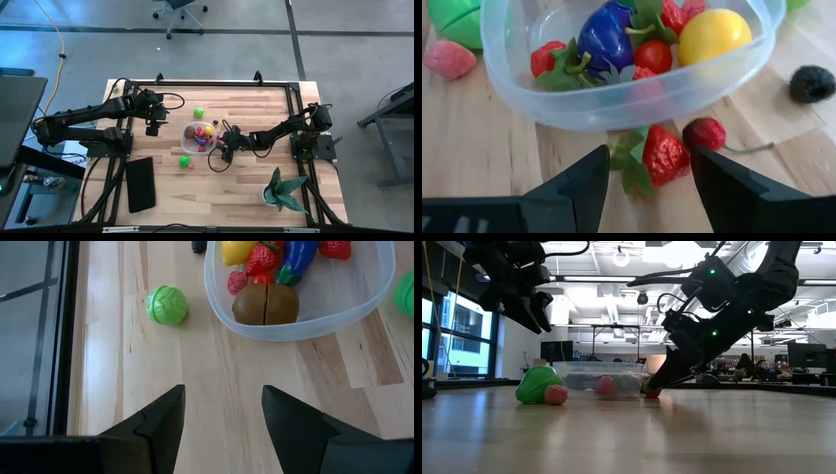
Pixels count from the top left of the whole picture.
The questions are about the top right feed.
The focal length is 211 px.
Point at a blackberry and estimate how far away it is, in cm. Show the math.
Pixel: (812, 84)
Edge pixels: (812, 64), (812, 102)
Size in the image = 102 - 64 = 38 px
Physical size ≈ 2.4 cm
Depth = focal length * physical size / size in the image = 211 * 2.4 / 38 = 13.3 cm
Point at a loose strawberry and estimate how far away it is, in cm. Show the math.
Pixel: (661, 158)
Edge pixels: (643, 160), (683, 145)
Size in the image = sqrt((683 - 643)^2 + (160 - 145)^2) = 43 px
Physical size ≈ 2.4 cm
Depth = focal length * physical size / size in the image = 211 * 2.4 / 43 = 11.8 cm
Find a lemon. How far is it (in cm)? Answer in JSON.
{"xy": [711, 32], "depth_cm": 11.4}
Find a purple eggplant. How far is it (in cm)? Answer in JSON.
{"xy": [603, 36], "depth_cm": 12.4}
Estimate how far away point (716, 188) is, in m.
0.080
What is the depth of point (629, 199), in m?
0.115
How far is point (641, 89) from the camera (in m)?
0.091
